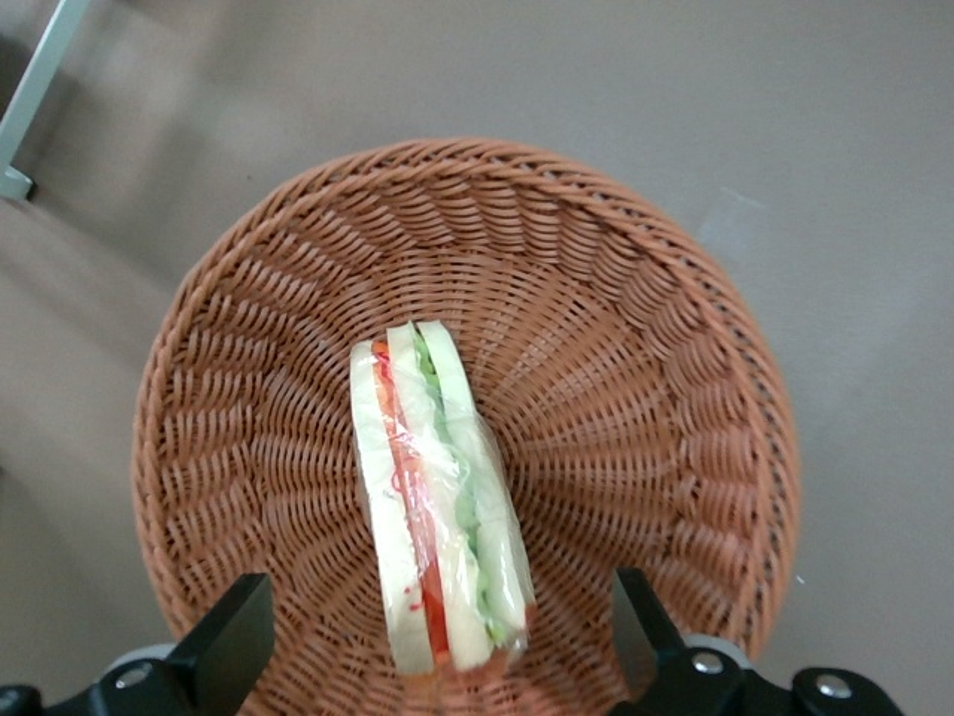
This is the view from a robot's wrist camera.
Where in the image do you see the round reddish-brown wicker basket, and how far from the camera (in metres)?
column 643, row 330, 0.270 m
Locate a sandwich and estimate the distance from the camera (metres).
column 431, row 494, 0.209 m
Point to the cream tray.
There isn't a cream tray in this view.
